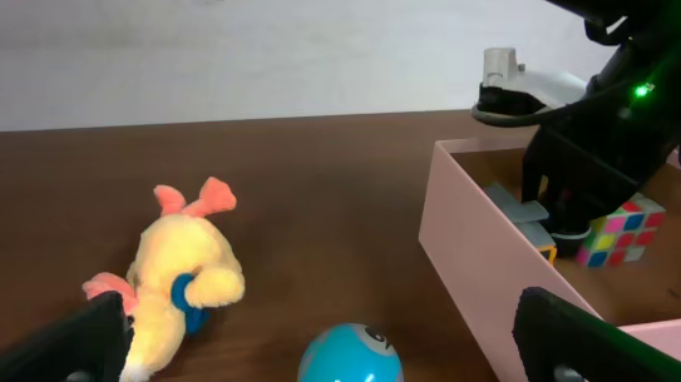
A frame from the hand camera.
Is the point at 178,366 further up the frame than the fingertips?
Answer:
no
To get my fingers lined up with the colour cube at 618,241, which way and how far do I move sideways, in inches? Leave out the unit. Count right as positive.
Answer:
9.8
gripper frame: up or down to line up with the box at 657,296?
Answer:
down
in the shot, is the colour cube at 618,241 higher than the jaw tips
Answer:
yes
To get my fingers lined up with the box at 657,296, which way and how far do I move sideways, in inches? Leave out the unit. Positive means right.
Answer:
10.5
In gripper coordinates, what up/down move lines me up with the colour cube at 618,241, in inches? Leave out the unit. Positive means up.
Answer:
-5.3
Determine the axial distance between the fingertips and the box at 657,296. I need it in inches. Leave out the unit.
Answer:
7.0
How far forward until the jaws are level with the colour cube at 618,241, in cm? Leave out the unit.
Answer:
21.0
